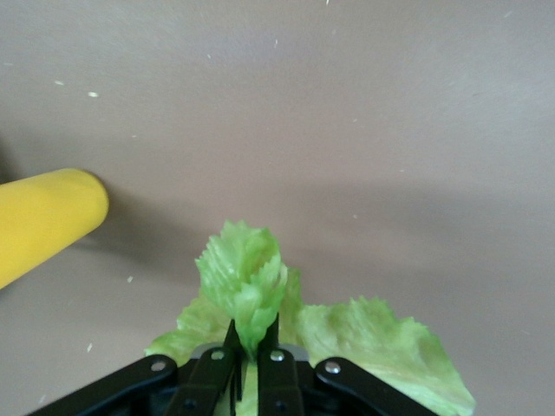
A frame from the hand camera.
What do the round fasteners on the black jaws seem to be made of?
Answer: Shiny metal
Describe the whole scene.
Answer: A black gripper at the bottom of the view is at a ruffled piece of green lettuce on a plain greyish surface. A smooth yellow object with a rounded end comes in from the left edge. A few small pale specks are scattered across the surface.
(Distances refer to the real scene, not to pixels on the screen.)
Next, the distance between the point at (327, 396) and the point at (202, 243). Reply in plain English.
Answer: The estimated distance from the point at (202, 243) to the point at (327, 396) is 0.167 meters.
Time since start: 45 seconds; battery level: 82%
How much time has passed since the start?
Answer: 45 seconds have passed since the start.
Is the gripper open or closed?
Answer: Nearly closed, pinching something
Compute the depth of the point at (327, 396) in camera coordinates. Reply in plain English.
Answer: Measured from the camera, the point at (327, 396) is 0.104 meters away.
